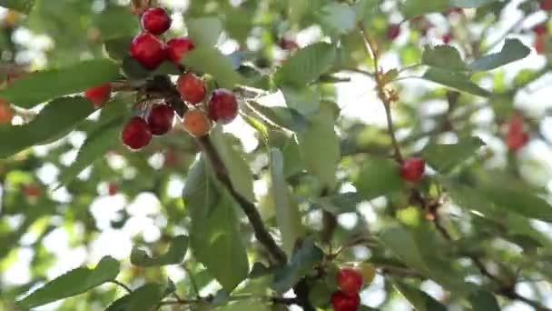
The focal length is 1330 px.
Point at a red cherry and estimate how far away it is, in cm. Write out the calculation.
Location: (148, 50)
Edges: (134, 38), (162, 62)
Apparent span = √((162 - 134)² + (62 - 38)²) = 37 px
Physical span ≈ 1.7 cm
Depth = focal length · physical span / apparent span = 1330 · 1.7 / 37 = 61.1 cm
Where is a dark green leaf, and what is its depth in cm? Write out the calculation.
Location: (284, 205)
Edges: (272, 148), (290, 254)
Apparent span = √((290 - 272)² + (254 - 148)²) = 108 px
Physical span ≈ 5.5 cm
Depth = focal length · physical span / apparent span = 1330 · 5.5 / 108 = 67.7 cm
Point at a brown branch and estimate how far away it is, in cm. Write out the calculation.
Location: (242, 202)
Edges: (200, 137), (283, 264)
Apparent span = √((283 - 200)² + (264 - 137)²) = 152 px
Physical span ≈ 8.3 cm
Depth = focal length · physical span / apparent span = 1330 · 8.3 / 152 = 72.6 cm
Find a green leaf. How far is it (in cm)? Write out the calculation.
Location: (214, 228)
Edges: (194, 164), (233, 288)
Apparent span = √((233 - 194)² + (288 - 164)²) = 130 px
Physical span ≈ 7.2 cm
Depth = focal length · physical span / apparent span = 1330 · 7.2 / 130 = 73.7 cm
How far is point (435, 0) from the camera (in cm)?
77.4
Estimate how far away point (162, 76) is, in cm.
65.3
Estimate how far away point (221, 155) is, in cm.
67.2
